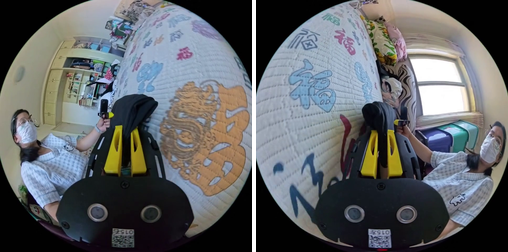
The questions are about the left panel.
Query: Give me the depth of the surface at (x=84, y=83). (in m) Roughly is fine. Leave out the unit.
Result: 2.24
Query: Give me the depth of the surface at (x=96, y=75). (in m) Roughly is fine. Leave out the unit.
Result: 1.95
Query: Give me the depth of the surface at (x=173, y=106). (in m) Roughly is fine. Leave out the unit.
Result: 0.13
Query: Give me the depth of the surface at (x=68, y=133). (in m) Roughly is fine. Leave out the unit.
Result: 1.98
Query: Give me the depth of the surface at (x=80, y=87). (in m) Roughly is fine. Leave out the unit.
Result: 2.25
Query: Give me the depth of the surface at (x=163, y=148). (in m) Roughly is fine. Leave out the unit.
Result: 0.14
